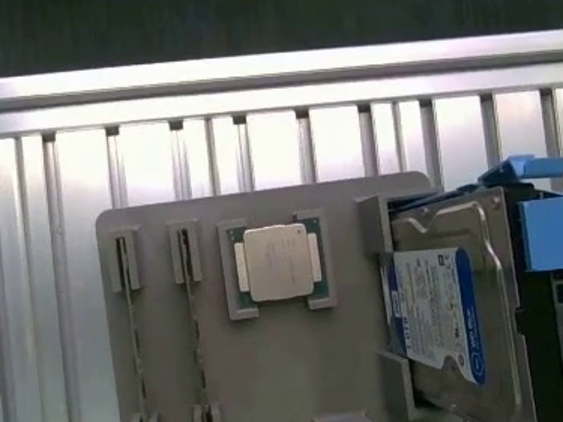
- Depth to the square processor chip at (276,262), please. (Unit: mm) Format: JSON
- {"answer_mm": 348}
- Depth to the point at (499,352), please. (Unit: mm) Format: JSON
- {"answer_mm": 241}
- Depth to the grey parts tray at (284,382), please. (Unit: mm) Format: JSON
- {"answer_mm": 354}
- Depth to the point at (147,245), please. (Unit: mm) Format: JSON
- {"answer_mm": 352}
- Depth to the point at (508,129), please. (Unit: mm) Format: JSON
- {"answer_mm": 403}
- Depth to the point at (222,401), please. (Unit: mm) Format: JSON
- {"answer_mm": 347}
